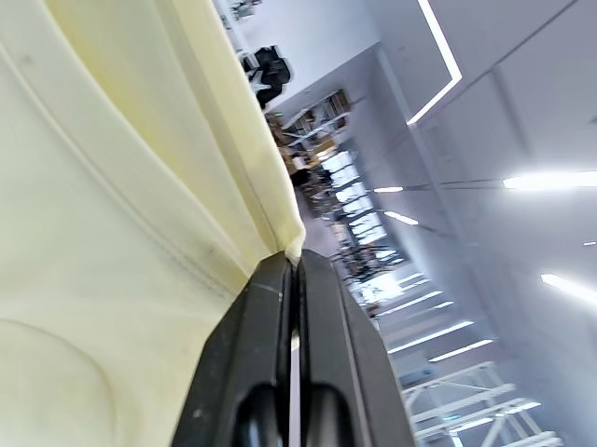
Measured from the camera, the surface at [212, 152] is 87 mm away.
Seen from the camera, the surface at [228, 114] lies at a depth of 81 mm.
The z-distance from the camera to the surface at [257, 151] is 85 mm.
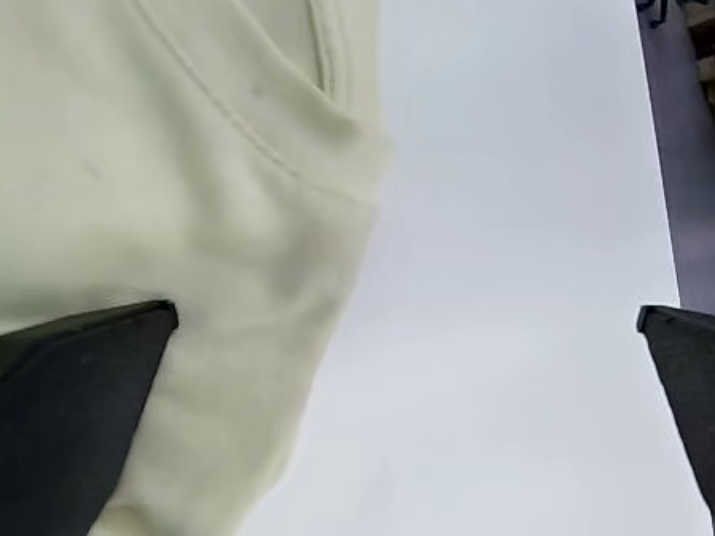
Measured from the camera, the surface at [352, 266] is 129 mm away.
Seen from the camera, the surface at [137, 323] lies at a depth of 90 mm.
The z-distance from the camera to the surface at [336, 169] is 128 mm.
